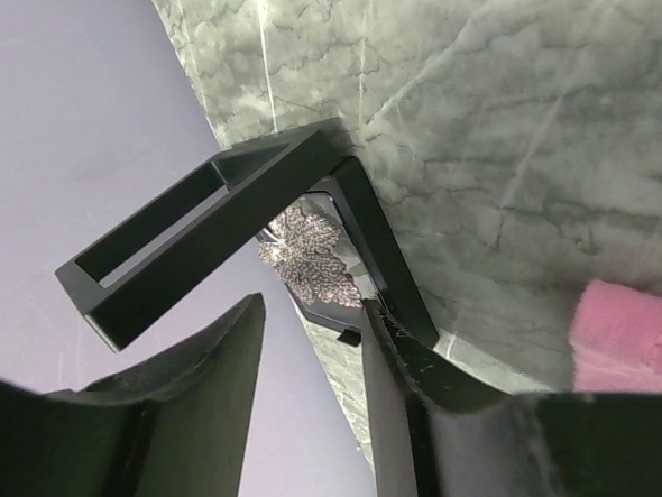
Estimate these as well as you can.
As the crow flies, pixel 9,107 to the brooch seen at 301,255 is 12.0 centimetres.
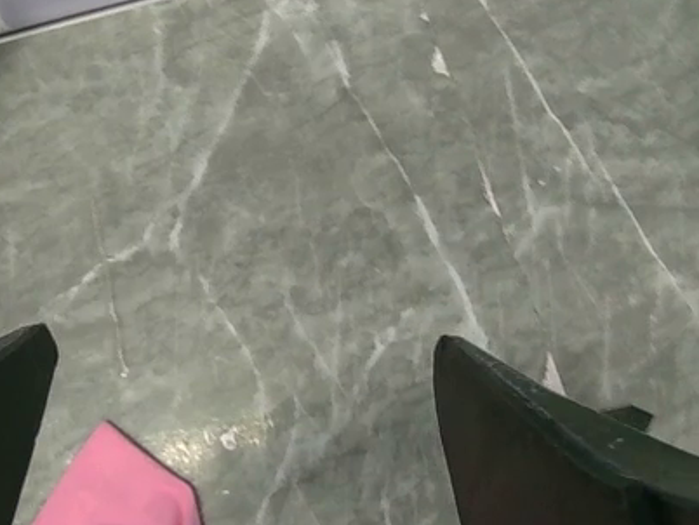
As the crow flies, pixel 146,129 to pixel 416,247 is 17.3 centimetres.
